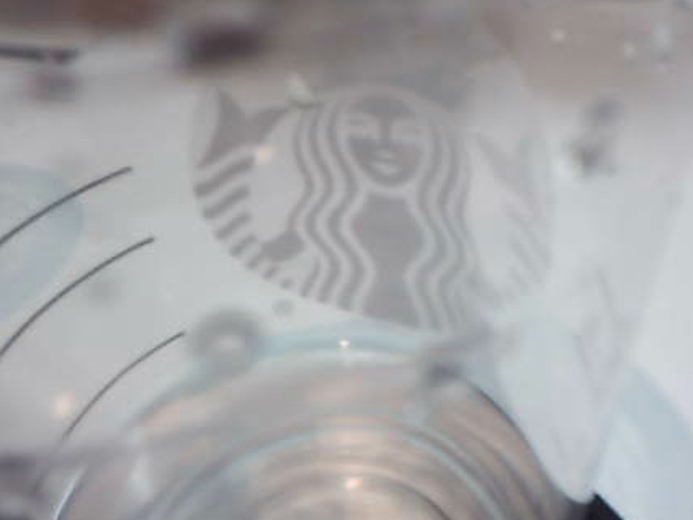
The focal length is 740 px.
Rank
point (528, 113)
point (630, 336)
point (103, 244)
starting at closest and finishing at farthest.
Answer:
point (630, 336), point (103, 244), point (528, 113)

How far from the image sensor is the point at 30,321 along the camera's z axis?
21.2 cm

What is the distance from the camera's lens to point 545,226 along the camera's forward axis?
218 mm

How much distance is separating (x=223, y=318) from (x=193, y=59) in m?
0.134

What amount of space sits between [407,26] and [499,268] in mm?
136

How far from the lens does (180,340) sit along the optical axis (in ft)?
0.666

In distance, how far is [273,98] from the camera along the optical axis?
0.278 metres

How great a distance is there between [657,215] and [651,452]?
0.084 metres

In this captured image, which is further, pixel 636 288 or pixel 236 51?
pixel 236 51

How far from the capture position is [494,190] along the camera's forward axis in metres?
0.233

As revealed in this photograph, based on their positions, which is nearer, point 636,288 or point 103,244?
point 636,288

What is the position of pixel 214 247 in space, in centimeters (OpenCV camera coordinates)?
(-4.0, -0.4, 22.8)

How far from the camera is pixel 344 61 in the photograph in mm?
290

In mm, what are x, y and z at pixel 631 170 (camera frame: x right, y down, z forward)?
(91, -28, 233)

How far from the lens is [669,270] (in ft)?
0.645

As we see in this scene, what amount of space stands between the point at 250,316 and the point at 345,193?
0.056m

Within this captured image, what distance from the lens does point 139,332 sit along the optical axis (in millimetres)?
206

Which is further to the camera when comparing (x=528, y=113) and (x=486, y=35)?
(x=486, y=35)

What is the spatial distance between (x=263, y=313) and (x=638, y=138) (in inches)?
5.46

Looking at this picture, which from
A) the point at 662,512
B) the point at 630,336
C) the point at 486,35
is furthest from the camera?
the point at 486,35

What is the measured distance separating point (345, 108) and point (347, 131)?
0.044ft

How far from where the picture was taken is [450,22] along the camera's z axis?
30.0 cm

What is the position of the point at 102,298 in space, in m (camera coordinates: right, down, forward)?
(-0.070, 0.011, 0.217)
